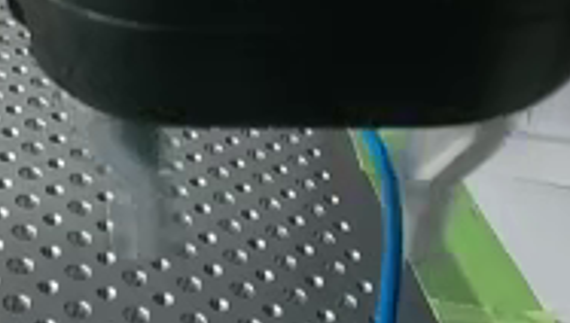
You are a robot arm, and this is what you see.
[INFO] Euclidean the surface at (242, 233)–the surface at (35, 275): 8.9 cm
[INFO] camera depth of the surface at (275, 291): 33.9 cm
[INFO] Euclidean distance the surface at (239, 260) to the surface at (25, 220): 8.2 cm
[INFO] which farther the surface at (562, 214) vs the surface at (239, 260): the surface at (562, 214)
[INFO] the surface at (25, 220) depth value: 33.5 cm
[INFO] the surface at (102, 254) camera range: 33.1 cm
